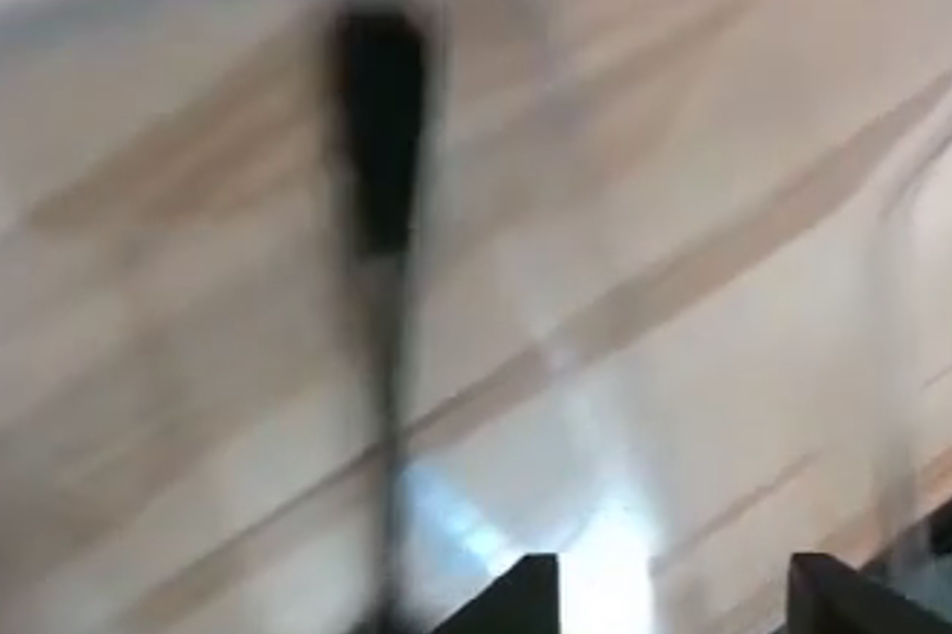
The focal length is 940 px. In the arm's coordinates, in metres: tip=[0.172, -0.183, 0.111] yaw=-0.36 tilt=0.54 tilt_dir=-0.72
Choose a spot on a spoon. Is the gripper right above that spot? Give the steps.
Spoon: pixel (380, 340)
Where the gripper would land: (370, 283)
Gap right in the picture ≈ 0.000 m
Gap up in the picture ≈ -0.013 m
Picture right, in the arm's axes = (cos(yaw), sin(yaw)) = (cos(-0.36), sin(-0.36)) = (0.936, -0.352)
Picture up, in the arm's axes = (-sin(yaw), cos(yaw)) = (0.352, 0.936)
Move = gap right · picture right + gap up · picture up = 0.000 · (0.936, -0.352) + (-0.013) · (0.352, 0.936) = (-0.005, -0.012) m
Target = tip + move = (0.172, -0.183) + (-0.005, -0.012) = (0.167, -0.195) m
Distance to move = √((-0.005)² + (-0.012)²) = 0.013 m
Lined up (within 0.02 m)? 0.013 < 0.02, so yes
